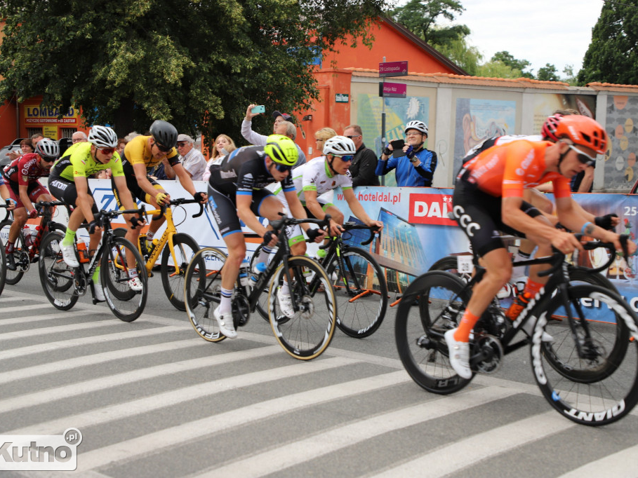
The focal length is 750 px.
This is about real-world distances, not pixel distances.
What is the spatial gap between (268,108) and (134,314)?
16.4 metres

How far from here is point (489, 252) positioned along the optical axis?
199 inches

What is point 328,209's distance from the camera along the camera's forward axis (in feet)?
28.1

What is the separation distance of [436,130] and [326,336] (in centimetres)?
2325

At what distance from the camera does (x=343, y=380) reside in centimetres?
590

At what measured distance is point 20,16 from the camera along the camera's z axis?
2133 cm

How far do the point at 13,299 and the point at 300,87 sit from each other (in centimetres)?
1622

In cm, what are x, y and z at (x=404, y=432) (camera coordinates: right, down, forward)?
(53, 120, 468)

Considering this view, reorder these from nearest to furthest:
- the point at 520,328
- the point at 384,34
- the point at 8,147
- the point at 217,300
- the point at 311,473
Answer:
the point at 311,473 < the point at 520,328 < the point at 217,300 < the point at 8,147 < the point at 384,34

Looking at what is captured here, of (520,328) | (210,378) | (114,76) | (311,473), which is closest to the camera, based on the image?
(311,473)

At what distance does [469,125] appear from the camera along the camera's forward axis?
2885 centimetres

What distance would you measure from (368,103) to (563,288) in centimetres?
2329

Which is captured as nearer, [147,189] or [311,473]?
[311,473]

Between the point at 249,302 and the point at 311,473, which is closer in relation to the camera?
the point at 311,473

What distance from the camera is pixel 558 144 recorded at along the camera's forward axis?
15.6 ft

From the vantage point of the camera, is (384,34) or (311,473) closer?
(311,473)

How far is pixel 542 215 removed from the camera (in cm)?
522

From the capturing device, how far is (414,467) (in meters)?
4.10

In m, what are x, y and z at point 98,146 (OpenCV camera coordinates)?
(-2.44, -1.02, 8.35)

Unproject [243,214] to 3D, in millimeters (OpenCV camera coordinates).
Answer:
(-652, -208, 6491)

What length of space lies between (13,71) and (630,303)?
18.9 metres

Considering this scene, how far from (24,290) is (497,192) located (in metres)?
7.68

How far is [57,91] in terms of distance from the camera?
2122 centimetres
